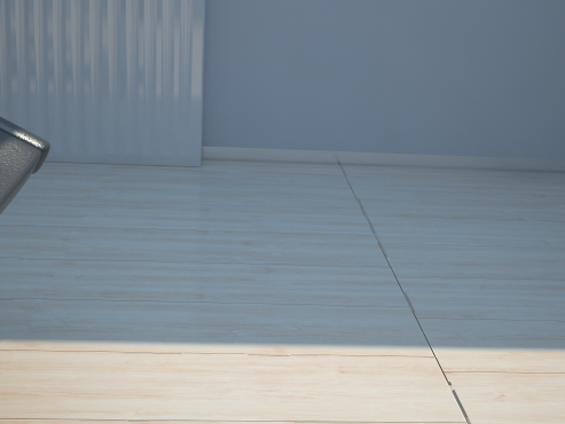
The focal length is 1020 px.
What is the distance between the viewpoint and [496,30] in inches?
125

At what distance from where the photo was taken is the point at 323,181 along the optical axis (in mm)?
3010

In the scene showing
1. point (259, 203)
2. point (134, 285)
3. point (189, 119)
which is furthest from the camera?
point (189, 119)

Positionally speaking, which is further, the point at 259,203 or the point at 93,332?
the point at 259,203

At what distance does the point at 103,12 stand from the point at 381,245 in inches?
45.8

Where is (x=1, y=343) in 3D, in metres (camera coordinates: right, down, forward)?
(-0.47, 0.22, 1.73)

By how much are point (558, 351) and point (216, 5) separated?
5.68ft

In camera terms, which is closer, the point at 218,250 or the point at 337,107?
the point at 218,250

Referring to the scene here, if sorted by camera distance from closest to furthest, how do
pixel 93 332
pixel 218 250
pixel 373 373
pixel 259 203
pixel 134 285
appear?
pixel 373 373, pixel 93 332, pixel 134 285, pixel 218 250, pixel 259 203

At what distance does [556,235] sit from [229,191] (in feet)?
2.93

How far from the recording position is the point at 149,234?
240 centimetres

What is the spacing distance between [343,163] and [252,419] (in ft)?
6.06

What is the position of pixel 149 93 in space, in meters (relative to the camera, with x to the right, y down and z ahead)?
(-0.39, -0.35, 3.05)

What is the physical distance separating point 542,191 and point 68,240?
145cm

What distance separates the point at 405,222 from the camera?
260cm

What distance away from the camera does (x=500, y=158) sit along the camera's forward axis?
129 inches

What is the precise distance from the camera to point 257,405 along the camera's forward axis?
5.05ft

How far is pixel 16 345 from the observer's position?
1.73 metres

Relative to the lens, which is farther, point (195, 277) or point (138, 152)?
point (138, 152)

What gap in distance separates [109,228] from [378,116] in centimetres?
113

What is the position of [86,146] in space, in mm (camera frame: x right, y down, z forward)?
(-587, -197, 3081)

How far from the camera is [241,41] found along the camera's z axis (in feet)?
10.3

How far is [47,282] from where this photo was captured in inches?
80.3
